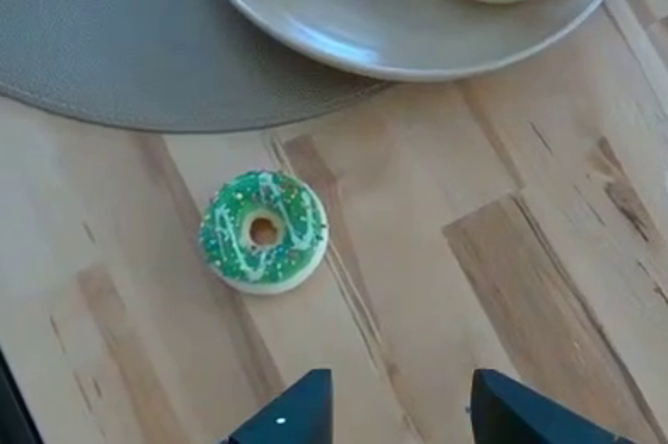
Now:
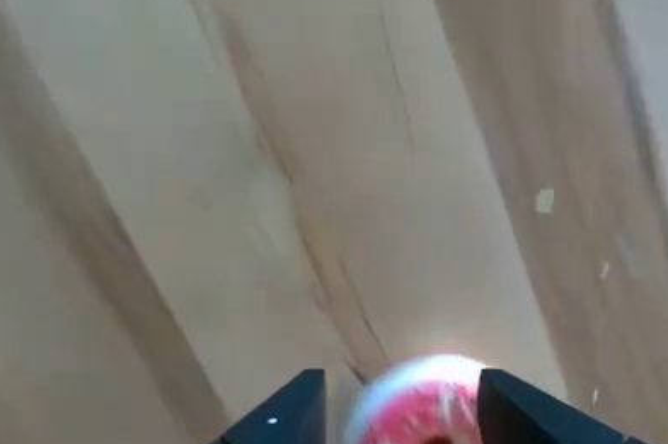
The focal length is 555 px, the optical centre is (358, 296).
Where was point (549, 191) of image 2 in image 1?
hidden
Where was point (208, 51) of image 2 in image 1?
[377, 375]
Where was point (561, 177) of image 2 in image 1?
hidden
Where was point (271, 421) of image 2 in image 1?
on the gripper
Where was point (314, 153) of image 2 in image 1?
[437, 424]
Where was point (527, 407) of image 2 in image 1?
on the gripper
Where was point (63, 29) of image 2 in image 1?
[304, 371]
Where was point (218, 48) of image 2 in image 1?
[382, 372]
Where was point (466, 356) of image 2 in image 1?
out of view
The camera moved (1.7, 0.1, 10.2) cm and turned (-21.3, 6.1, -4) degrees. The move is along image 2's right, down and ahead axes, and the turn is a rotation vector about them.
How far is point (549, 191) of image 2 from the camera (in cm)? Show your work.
In image 1: hidden, so can't triangulate
Depth by eye ≈ 14.1 cm
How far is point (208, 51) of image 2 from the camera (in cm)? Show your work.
In image 1: (377, 375)
Lens distortion: small
With the camera's turn undone = (377, 375) rotated by (21.3, -6.1, 4) degrees = (319, 165)
Shift in y = 165 − 51 = 114 px
Pixels from centre = 165 − 296 = -131 px
Depth = (focal length × move down − pixels from centre × move ahead) / shift = (555 × 0.1 − (-131) × 10.2) / 114 = (55.5 − (-1336.2)) / 114 = 1391.7 / 114 = 12.2 cm
